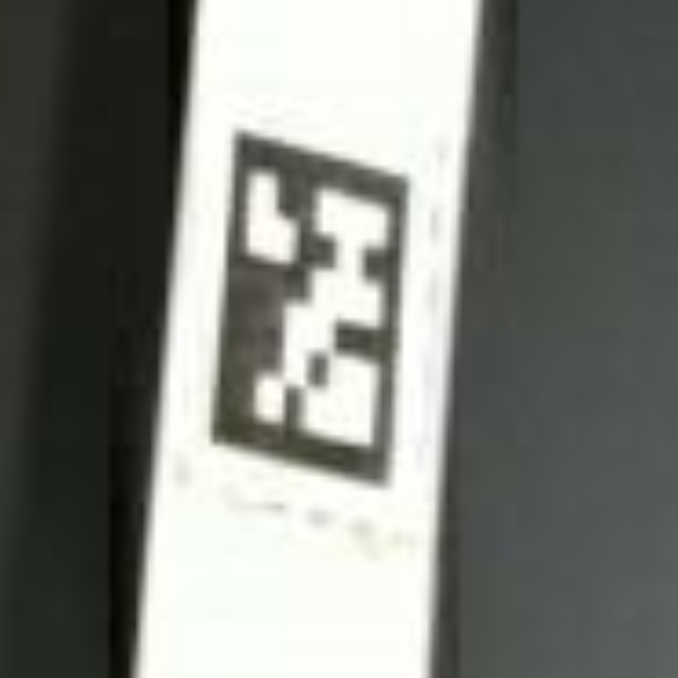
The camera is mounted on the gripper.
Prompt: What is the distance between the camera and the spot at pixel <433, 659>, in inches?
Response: Roughly 6 in.

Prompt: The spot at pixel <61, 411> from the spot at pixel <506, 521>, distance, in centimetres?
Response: 6 cm or so.

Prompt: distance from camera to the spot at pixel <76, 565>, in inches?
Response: Depth: 6 in.

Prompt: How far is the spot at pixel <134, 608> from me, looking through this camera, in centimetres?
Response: I'd say 15 cm.

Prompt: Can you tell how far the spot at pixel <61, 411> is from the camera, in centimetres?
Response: Depth: 15 cm.

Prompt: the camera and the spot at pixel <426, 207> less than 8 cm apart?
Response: no

